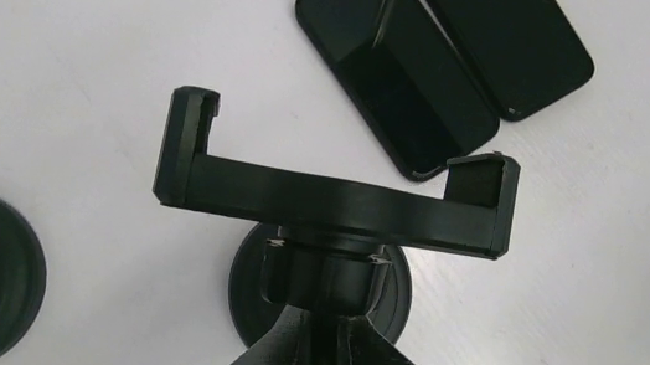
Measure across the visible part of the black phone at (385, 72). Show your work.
Real size ≈ 7.5 cm
Edge pixels: (349, 97), (440, 35)
Size in the image = √((440 − 349)² + (97 − 35)²) = 110 px
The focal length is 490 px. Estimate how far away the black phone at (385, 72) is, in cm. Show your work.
Distance from the camera = focal length × real size / size in the image = 490 × 7.5 / 110 = 33.4 cm
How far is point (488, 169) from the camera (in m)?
0.11
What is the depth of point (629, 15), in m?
0.34
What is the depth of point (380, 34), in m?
0.32
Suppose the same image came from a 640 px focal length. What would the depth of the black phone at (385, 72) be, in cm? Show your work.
Distance from the camera = focal length × real size / size in the image = 640 × 7.5 / 110 = 43.6 cm
